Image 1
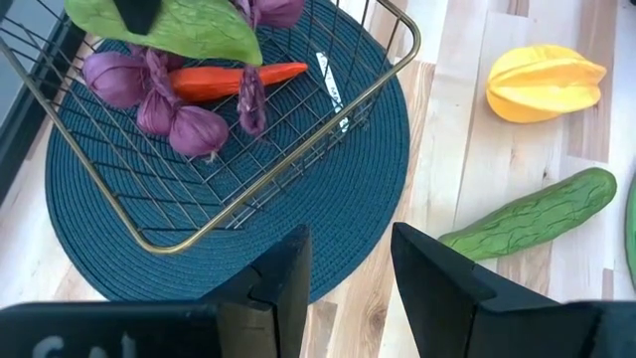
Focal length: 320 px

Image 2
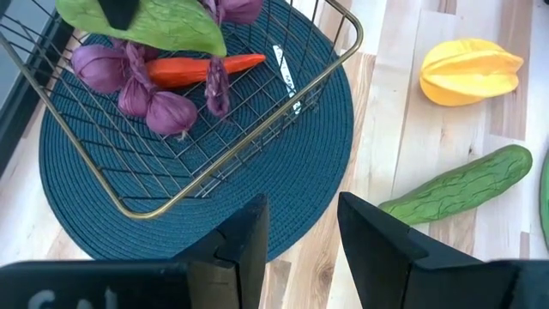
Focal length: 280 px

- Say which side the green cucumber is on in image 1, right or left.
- Right
